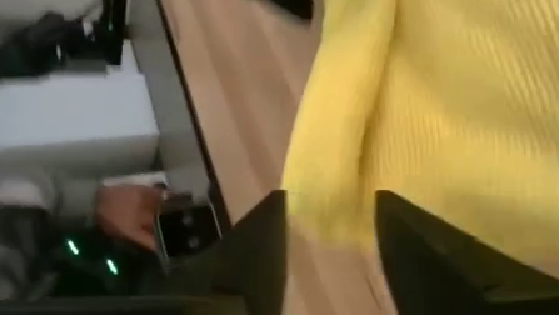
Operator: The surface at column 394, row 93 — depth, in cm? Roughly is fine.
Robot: 15 cm
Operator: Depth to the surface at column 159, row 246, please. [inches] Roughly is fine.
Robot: 12 in
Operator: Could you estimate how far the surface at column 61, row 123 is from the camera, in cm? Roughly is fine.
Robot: 249 cm
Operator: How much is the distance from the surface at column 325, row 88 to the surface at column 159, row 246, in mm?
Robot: 202 mm
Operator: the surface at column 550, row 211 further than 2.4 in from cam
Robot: Yep
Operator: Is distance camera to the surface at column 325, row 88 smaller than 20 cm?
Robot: Yep
